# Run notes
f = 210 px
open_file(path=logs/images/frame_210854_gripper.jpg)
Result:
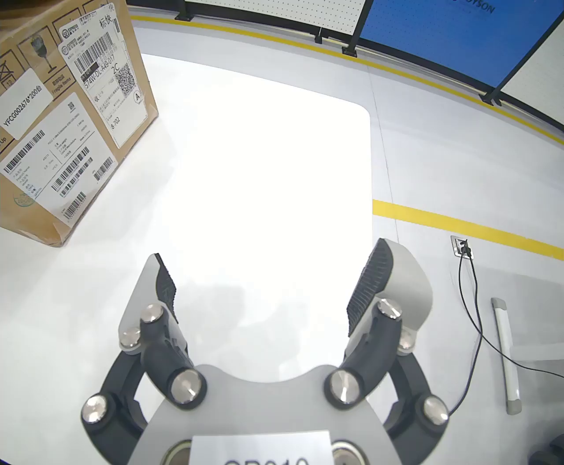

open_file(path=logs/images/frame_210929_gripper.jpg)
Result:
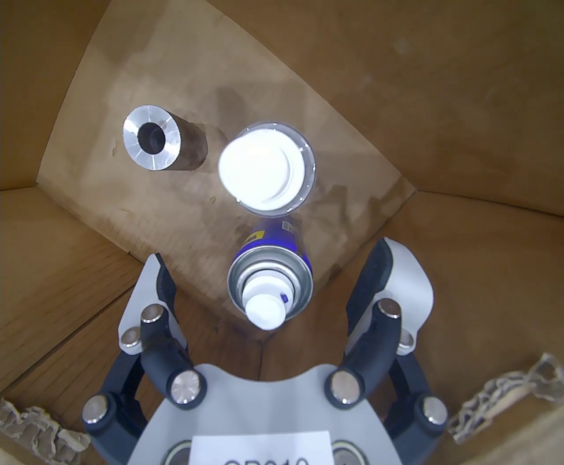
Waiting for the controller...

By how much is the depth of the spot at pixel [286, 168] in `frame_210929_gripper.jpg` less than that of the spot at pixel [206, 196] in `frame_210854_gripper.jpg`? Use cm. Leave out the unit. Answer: 18
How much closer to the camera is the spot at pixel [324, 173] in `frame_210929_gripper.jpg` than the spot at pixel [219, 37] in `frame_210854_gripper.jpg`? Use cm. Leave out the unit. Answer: 144
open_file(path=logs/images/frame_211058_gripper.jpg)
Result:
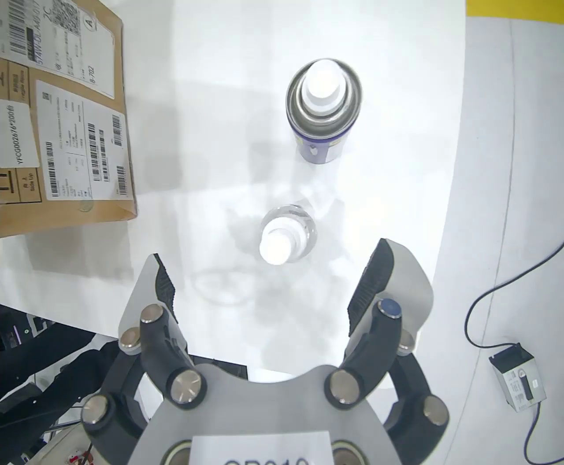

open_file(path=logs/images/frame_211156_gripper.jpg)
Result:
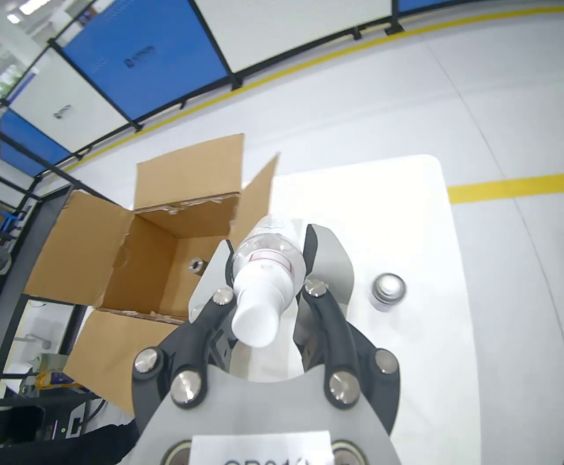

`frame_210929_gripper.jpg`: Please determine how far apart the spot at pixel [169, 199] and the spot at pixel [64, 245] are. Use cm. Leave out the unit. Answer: 10
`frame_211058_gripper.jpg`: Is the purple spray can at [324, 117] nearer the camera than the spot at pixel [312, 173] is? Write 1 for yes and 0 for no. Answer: 1
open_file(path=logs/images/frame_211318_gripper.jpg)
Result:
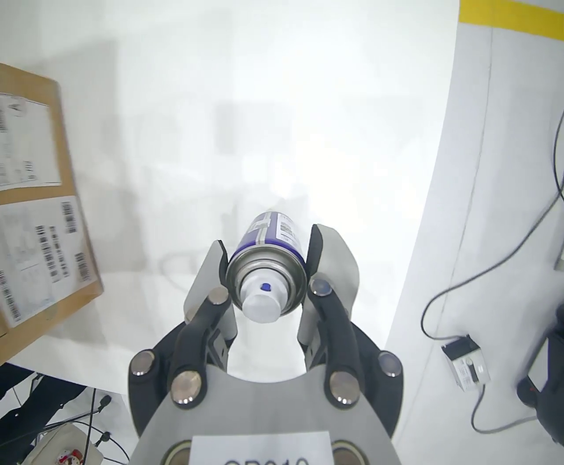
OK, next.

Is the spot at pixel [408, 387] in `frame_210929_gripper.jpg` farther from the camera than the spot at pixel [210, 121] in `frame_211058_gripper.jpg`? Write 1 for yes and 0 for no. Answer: 0
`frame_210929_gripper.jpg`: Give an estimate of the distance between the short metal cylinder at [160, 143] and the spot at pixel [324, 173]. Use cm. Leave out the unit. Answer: 13
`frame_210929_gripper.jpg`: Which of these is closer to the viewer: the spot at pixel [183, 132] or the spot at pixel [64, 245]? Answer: spot at pixel [183, 132]
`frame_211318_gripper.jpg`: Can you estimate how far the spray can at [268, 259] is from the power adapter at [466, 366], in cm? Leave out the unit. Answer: 121
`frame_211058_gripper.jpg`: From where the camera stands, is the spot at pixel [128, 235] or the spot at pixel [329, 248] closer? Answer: spot at pixel [329, 248]
